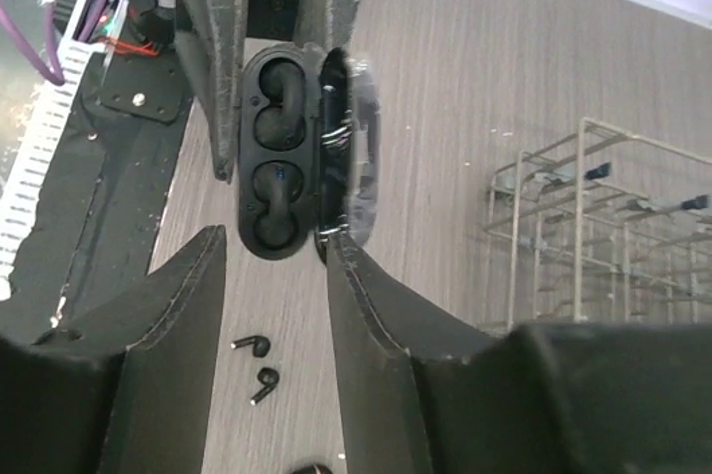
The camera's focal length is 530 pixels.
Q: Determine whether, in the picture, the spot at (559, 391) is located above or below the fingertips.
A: In the picture, the spot at (559, 391) is below the fingertips.
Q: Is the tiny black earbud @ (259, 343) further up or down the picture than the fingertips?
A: In the picture, the tiny black earbud @ (259, 343) appears further down.
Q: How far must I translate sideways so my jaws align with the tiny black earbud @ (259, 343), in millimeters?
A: From here, 18 mm left.
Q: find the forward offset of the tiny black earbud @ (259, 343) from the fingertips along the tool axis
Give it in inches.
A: That'd be 3.7 in.
